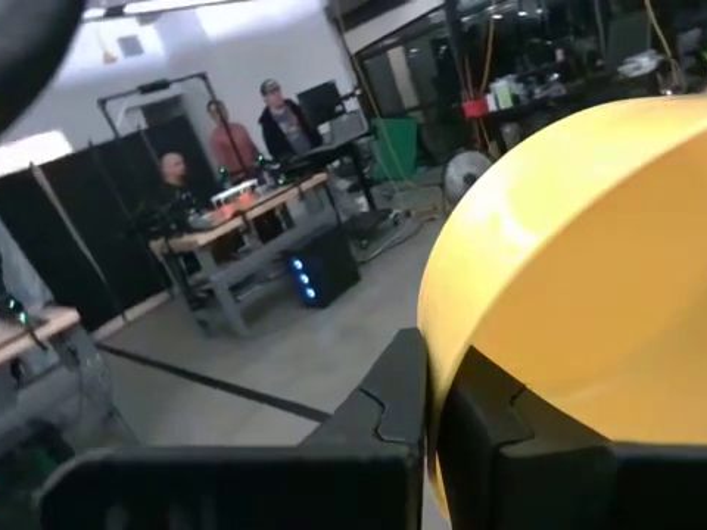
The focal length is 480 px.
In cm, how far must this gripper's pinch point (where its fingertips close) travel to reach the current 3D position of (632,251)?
6.7

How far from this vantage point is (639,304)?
136 mm

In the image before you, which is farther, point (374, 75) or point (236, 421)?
point (374, 75)

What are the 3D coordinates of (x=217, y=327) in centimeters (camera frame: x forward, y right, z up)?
(363.6, -101.2, -46.9)

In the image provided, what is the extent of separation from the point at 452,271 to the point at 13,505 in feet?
8.817

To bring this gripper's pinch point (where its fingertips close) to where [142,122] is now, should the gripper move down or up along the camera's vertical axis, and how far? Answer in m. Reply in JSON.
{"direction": "up", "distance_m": 1.141}

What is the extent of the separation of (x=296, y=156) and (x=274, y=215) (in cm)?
55.8

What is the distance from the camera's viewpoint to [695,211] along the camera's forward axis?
4.78 inches

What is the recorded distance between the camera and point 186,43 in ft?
13.733

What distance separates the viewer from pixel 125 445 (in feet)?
8.782

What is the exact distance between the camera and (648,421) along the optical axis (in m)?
0.135

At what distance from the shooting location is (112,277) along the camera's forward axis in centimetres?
463.6

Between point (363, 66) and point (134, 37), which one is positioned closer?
point (134, 37)

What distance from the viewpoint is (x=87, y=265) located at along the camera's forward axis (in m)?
4.503

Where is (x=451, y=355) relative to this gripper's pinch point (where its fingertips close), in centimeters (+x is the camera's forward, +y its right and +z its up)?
(-2.8, 0.0, 0.5)

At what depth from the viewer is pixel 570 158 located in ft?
0.286

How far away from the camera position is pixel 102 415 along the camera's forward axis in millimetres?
2835

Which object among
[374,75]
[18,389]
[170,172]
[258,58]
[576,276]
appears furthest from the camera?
[374,75]

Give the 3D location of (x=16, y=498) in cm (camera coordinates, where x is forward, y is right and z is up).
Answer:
(211.0, -143.6, -100.0)

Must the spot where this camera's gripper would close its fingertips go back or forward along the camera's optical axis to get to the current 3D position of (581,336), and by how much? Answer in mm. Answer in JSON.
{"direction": "forward", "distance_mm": 28}

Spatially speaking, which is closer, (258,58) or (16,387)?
(16,387)

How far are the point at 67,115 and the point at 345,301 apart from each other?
277.0cm

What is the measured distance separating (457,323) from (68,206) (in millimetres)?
5045

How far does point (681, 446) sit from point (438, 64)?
5.144m

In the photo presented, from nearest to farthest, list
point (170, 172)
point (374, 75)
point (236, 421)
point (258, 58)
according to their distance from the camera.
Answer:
point (236, 421) < point (170, 172) < point (258, 58) < point (374, 75)

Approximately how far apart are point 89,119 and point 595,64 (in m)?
4.266

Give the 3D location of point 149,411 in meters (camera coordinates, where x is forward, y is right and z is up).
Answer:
(2.964, -1.235, -0.892)
